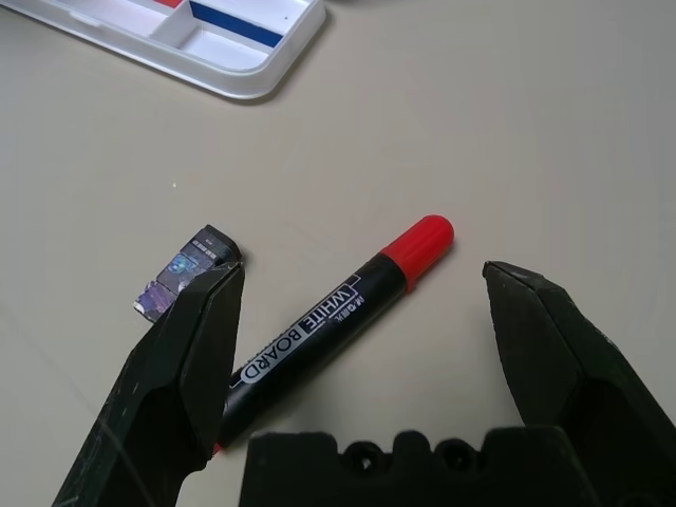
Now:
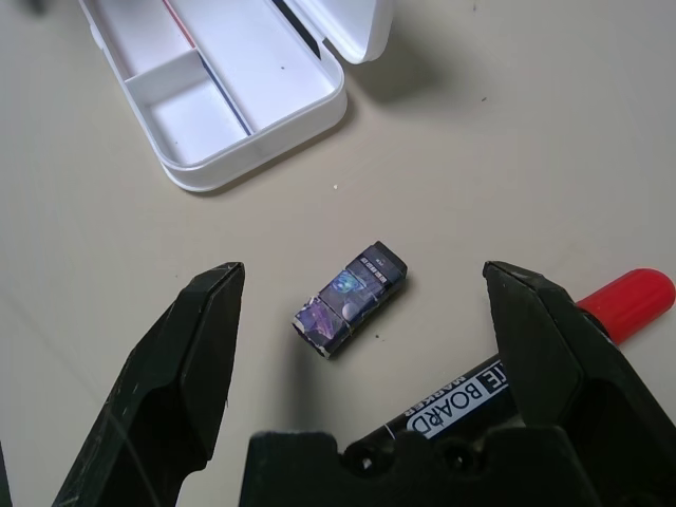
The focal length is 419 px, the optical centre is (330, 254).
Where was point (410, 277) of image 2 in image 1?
[244, 252]
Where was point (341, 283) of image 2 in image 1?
[176, 265]
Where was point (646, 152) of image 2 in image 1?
[429, 124]
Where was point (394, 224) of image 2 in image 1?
[228, 209]
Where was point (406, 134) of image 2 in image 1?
[234, 131]
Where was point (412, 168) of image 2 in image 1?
[241, 159]
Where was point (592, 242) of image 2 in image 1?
[391, 201]
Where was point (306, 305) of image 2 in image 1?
[145, 289]
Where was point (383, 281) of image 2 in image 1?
[213, 257]
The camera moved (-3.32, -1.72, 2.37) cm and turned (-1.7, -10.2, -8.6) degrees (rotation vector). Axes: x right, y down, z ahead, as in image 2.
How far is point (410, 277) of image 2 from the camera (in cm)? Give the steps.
In image 1: (244, 252)
Lens distortion: small
With the camera's turn undone = (244, 252) rotated by (1.7, 10.2, 8.6) degrees = (322, 233)
Parallax in x = 322 - 410 = -88 px
Pixels from centre = 322 - 330 = -8 px
Depth = (focal length · move right - pixels from centre · move ahead) / parallax = (419 · (-3.32) - (-8) · 2.37) / (-88) = (-1391.08 - (-18.96)) / (-88) = -1372.12 / (-88) = 15.6 cm
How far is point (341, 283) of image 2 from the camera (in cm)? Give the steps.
In image 1: (176, 265)
Lens distortion: small
With the camera's turn undone = (176, 265) rotated by (1.7, 10.2, 8.6) degrees = (257, 236)
Parallax in x = 257 - 341 = -84 px
Pixels from centre = 257 - 330 = -73 px
Depth = (focal length · move right - pixels from centre · move ahead) / parallax = (419 · (-3.32) - (-73) · 2.37) / (-84) = (-1391.08 - (-173.01)) / (-84) = -1218.07 / (-84) = 14.5 cm
